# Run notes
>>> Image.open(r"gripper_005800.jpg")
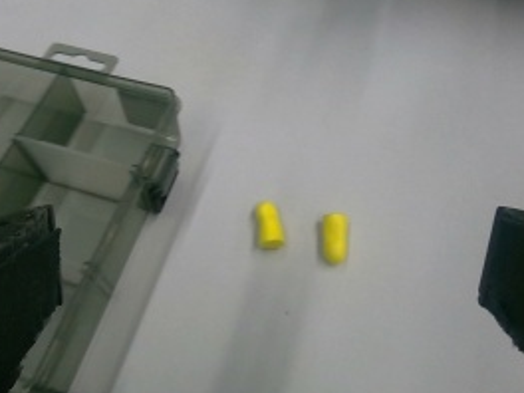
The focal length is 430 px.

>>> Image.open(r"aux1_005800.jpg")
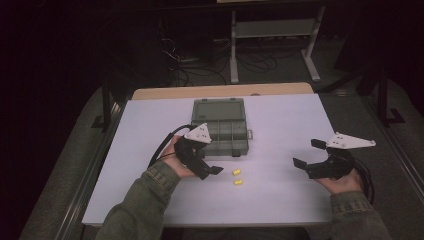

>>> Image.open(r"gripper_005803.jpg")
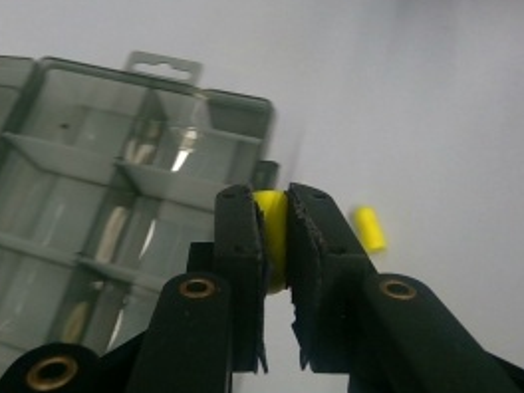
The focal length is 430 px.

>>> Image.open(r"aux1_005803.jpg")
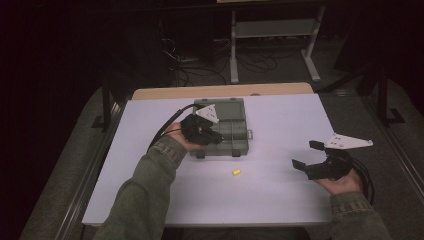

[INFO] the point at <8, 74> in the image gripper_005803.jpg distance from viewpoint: 24 cm
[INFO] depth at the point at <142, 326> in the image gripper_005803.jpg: 21 cm
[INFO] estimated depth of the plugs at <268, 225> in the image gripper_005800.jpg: 22 cm
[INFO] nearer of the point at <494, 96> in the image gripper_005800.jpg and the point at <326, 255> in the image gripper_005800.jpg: the point at <326, 255> in the image gripper_005800.jpg
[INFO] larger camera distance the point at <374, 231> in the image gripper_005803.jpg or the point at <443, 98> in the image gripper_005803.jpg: the point at <443, 98> in the image gripper_005803.jpg
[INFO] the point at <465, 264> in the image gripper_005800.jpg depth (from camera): 23 cm
